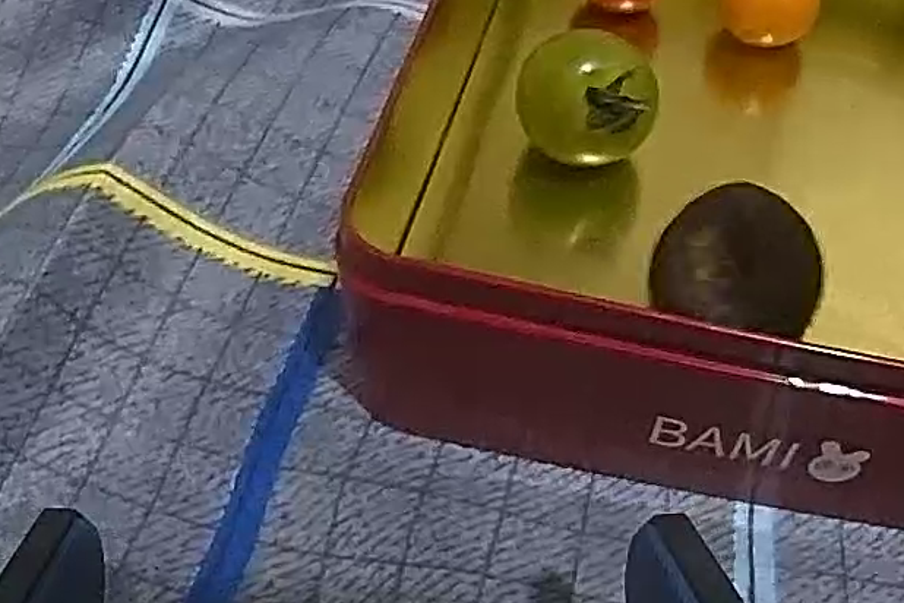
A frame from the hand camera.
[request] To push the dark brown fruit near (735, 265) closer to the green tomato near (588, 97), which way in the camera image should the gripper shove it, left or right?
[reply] Left
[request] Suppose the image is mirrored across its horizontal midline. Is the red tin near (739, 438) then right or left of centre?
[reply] Right
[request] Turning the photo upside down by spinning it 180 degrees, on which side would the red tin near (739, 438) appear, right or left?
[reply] Left
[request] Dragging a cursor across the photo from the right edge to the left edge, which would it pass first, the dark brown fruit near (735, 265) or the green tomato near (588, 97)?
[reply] The dark brown fruit
